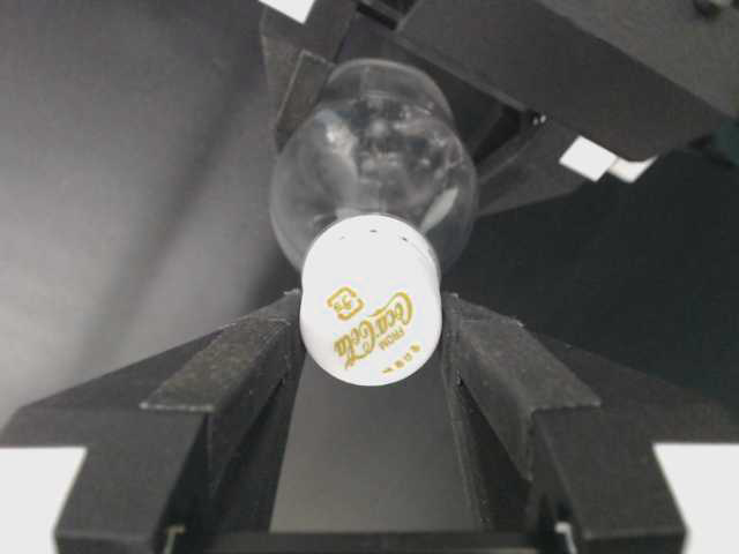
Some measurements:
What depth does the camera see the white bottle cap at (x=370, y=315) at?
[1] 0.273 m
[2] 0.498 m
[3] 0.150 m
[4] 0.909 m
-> 3
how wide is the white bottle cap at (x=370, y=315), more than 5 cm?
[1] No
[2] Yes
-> 1
